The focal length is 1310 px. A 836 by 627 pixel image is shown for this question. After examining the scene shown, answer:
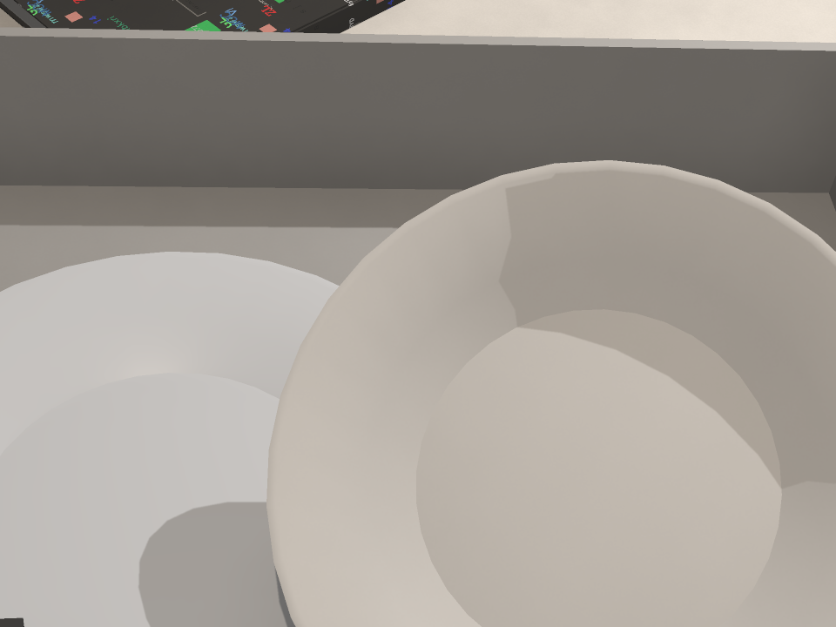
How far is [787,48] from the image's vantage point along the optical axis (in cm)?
49.0

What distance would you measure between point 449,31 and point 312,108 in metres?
0.135

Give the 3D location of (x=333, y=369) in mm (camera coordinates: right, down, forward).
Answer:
(-25, 17, 391)

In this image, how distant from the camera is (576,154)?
523 mm

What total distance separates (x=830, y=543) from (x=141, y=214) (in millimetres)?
287

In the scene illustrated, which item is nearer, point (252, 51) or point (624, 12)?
point (252, 51)

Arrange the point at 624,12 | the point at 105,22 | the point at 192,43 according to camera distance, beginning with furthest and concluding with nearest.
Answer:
1. the point at 624,12
2. the point at 105,22
3. the point at 192,43

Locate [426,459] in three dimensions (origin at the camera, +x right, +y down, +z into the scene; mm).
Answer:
(2, 44, 394)

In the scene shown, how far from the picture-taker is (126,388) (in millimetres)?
450

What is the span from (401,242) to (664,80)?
15.7cm

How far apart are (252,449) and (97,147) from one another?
14.8 cm

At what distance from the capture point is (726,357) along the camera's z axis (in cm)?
38.7

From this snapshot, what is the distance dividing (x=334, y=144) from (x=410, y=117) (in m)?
0.032

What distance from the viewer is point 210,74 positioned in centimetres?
48.4

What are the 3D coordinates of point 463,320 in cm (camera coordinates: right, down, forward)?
(1.4, 0.2, 40.0)

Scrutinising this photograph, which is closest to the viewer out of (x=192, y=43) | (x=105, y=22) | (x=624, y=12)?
(x=192, y=43)

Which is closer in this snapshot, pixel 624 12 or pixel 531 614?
pixel 531 614

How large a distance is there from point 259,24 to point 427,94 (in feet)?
0.402

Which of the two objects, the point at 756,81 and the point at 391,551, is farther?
the point at 756,81

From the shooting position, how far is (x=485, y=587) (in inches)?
14.95

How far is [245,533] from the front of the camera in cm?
41.4

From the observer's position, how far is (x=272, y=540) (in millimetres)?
374

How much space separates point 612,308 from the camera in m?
0.397
